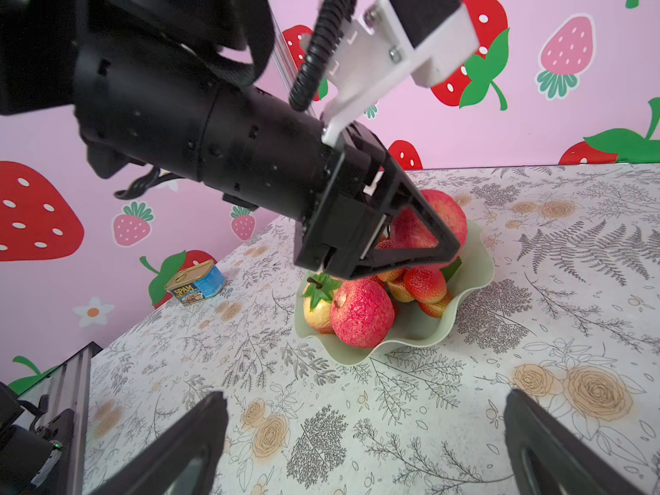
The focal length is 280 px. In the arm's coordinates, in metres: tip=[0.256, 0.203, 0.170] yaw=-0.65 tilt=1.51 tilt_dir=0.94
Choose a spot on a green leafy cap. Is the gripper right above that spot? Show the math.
Green leafy cap: at (325, 287)
Spot straight below the gripper: below the picture
Error right in the picture ≈ -0.063 m
Error up in the picture ≈ 0.168 m
Picture right, in the arm's axes = (cos(yaw), sin(yaw)) = (cos(-0.65), sin(-0.65)) = (0.796, -0.605)
Picture up, in the arm's axes = (-sin(yaw), cos(yaw)) = (0.605, 0.796)
Move = error right · picture right + error up · picture up = -0.063 · (0.796, -0.605) + 0.168 · (0.605, 0.796) = (0.051, 0.172) m
Target = tip + move = (0.256, 0.203) + (0.051, 0.172) = (0.307, 0.375) m
Length of the move = √(0.051² + 0.172²) = 0.179 m
Lined up (within 0.02 m)? 0.179 ≥ 0.02, so no
